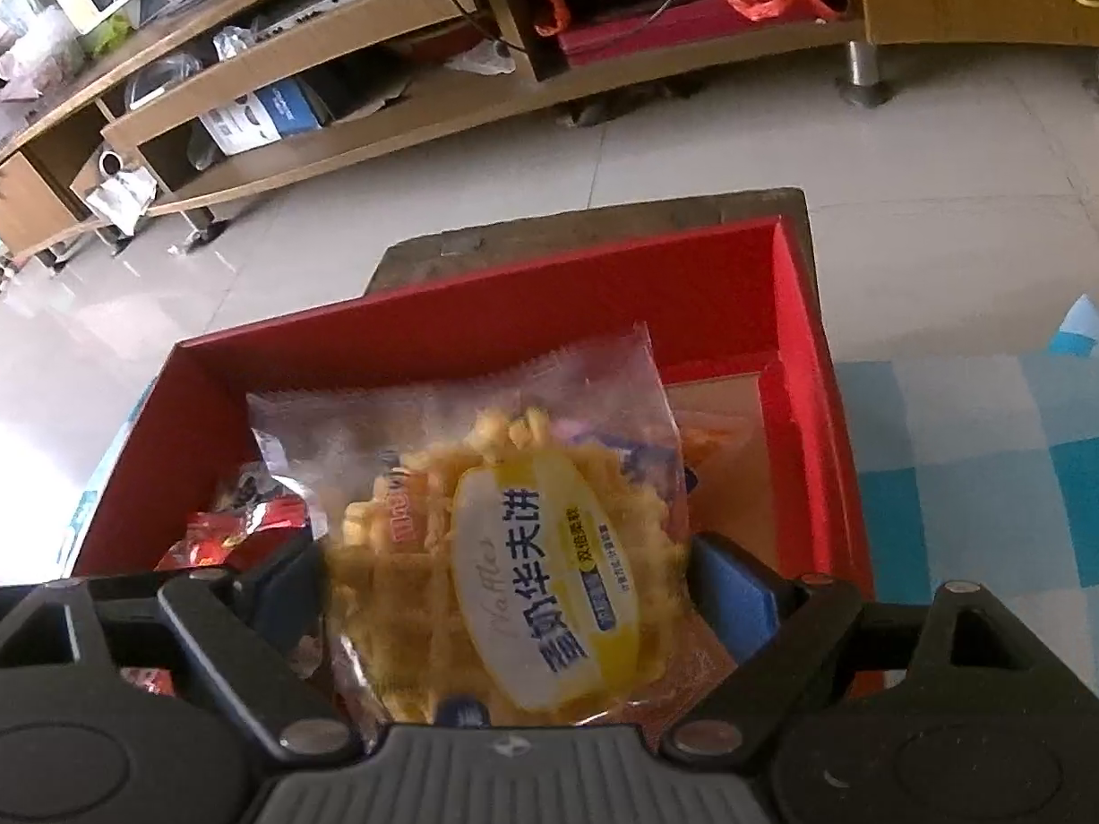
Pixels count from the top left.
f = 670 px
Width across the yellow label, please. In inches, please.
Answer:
1.2
